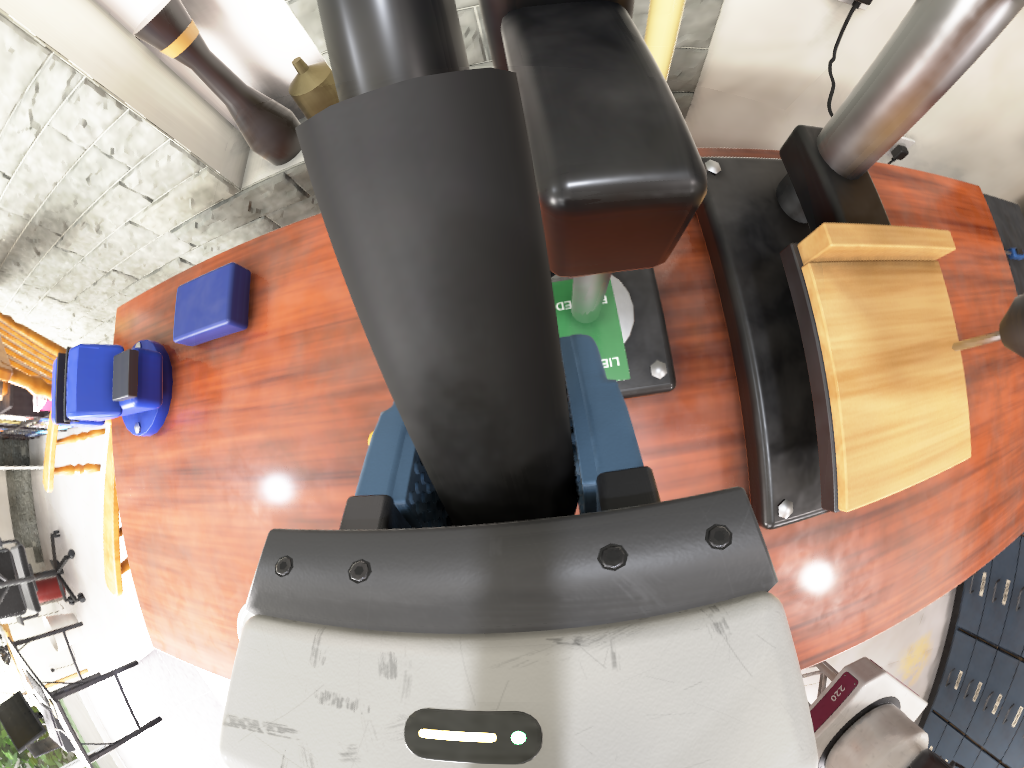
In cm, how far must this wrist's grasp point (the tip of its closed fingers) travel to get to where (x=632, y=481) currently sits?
6.5

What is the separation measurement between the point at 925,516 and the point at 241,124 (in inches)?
44.94

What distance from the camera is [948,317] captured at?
0.199 metres

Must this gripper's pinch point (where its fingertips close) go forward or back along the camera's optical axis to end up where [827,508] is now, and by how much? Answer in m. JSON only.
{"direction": "forward", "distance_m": 0.093}

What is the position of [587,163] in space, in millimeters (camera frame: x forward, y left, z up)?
(104, -22, 64)

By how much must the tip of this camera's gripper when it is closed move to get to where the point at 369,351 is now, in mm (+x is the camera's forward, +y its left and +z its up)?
(263, 144, 36)

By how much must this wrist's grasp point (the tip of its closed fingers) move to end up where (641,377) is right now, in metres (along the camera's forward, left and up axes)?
(0.201, -0.111, 0.008)

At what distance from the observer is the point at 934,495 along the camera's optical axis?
0.964 feet

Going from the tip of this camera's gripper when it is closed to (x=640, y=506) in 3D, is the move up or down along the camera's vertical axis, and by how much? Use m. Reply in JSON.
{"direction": "down", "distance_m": 0.018}

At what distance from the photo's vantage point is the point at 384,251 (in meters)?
0.051

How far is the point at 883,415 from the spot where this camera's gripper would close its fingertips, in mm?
279

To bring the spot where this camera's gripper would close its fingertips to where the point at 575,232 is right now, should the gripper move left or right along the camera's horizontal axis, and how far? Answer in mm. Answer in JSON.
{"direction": "right", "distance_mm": 22}

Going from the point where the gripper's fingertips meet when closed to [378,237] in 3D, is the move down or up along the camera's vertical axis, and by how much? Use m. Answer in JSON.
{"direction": "up", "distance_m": 0.022}

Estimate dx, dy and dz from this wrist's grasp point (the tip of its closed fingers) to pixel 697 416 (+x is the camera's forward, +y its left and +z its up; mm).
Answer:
(218, -174, -28)

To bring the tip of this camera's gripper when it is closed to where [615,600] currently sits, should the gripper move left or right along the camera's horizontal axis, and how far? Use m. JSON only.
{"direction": "right", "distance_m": 0.017}

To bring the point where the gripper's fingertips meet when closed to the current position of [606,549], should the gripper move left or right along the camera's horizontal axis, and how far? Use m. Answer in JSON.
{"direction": "right", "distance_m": 0.016}

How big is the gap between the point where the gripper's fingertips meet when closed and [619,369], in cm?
19.1

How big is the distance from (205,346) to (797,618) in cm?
78.5

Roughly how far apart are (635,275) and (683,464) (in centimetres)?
17.8

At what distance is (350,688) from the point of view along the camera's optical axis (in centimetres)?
4.6
